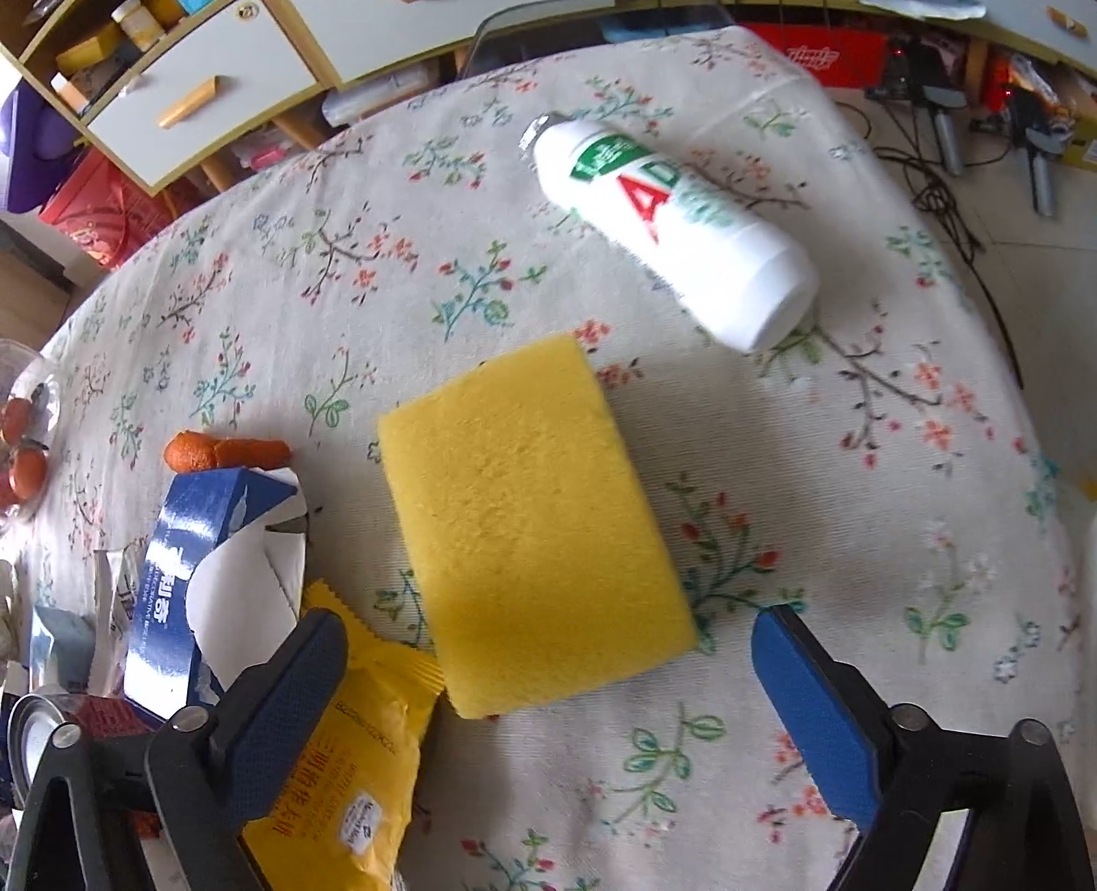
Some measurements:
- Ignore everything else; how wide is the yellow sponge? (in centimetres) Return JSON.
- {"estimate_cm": 6.0}
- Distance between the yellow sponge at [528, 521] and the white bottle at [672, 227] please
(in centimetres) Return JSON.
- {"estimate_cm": 8.8}
